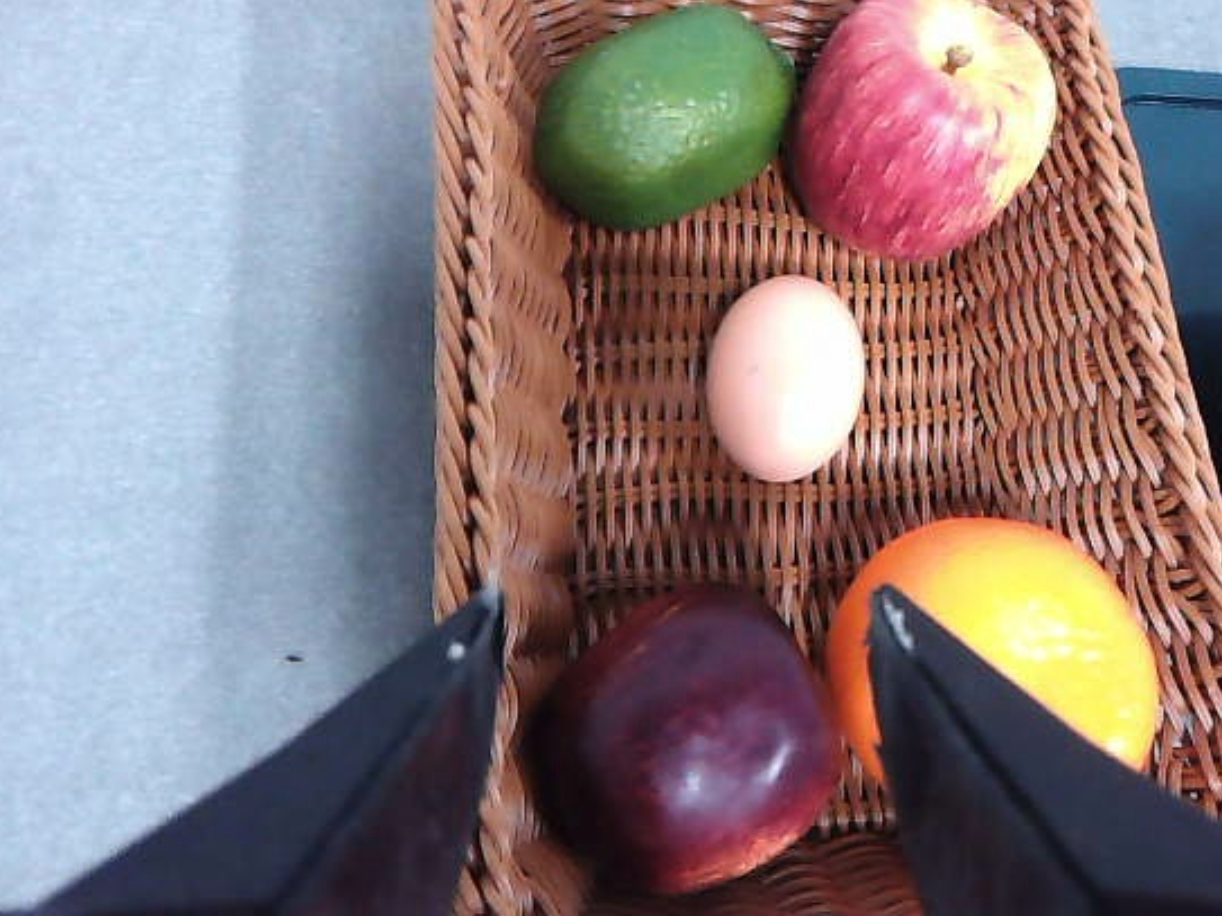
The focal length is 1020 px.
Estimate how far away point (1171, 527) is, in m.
0.270
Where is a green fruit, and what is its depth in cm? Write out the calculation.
Position in the image: (665, 115)
Edge pixels: (540, 176), (786, 59)
Size in the image = √((786 - 540)² + (176 - 59)²) = 272 px
Real size ≈ 7.8 cm
Distance from the camera = focal length · real size / size in the image = 1020 · 7.8 / 272 = 29.2 cm
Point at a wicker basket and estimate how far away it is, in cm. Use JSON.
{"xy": [1025, 397], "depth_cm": 31.0}
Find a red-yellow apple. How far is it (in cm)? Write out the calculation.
Position in the image: (926, 111)
Edge pixels: (856, 246), (985, 6)
Size in the image = √((985 - 856)² + (246 - 6)²) = 272 px
Real size ≈ 7.6 cm
Distance from the camera = focal length · real size / size in the image = 1020 · 7.6 / 272 = 28.5 cm
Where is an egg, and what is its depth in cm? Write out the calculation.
Position in the image: (786, 354)
Edge pixels: (785, 275), (785, 480)
Size in the image = 480 - 275 = 205 px
Real size ≈ 5.9 cm
Distance from the camera = focal length · real size / size in the image = 1020 · 5.9 / 205 = 29.4 cm
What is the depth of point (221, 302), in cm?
29.6
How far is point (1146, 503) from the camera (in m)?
0.275
